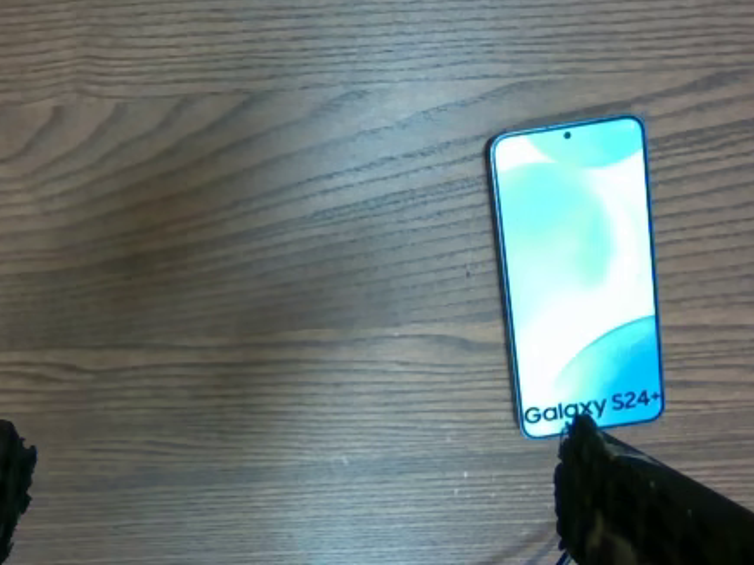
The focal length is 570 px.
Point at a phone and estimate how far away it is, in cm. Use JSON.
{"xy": [569, 168], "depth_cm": 27.2}
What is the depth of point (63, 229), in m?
0.281
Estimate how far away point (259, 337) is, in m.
0.290
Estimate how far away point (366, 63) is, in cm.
27.2
